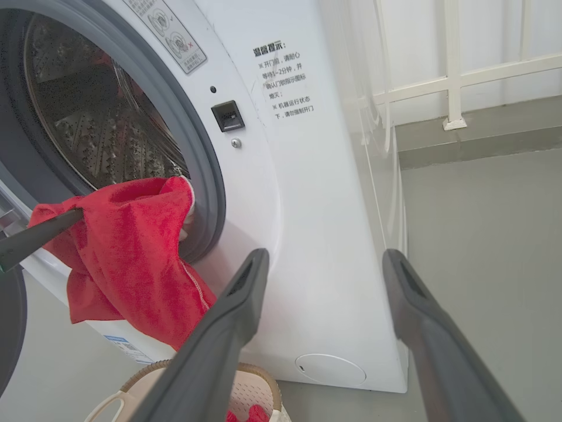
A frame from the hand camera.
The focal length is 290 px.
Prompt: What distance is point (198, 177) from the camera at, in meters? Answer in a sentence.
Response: The z-distance from the camera to point (198, 177) is 0.279m.

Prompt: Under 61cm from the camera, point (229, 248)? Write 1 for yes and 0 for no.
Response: 1

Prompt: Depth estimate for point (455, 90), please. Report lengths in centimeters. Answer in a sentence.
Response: From the lens, point (455, 90) is about 80.3cm away.

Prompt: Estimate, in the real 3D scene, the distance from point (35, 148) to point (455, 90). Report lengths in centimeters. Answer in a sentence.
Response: The real-world distance between point (35, 148) and point (455, 90) is approximately 98.4cm.

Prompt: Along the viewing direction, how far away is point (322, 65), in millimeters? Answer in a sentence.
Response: Point (322, 65) lies at roughly 170mm from the camera.

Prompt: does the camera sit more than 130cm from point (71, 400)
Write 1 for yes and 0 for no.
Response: 0

